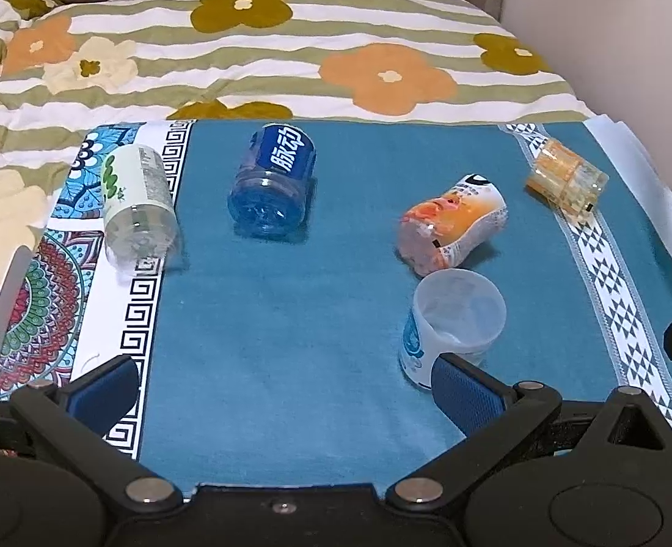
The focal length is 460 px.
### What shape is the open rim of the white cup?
Round

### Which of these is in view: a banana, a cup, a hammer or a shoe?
Cup

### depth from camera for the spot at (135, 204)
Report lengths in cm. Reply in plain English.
I'd estimate 32.2 centimeters.

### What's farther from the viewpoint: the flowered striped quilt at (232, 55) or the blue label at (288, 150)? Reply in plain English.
The flowered striped quilt is farther.

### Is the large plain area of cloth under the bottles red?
Teal

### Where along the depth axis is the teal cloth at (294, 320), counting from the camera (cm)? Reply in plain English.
I'd say 34.7 centimeters.

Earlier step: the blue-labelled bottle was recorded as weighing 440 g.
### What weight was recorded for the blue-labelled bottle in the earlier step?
The recorded weight was 440 g.

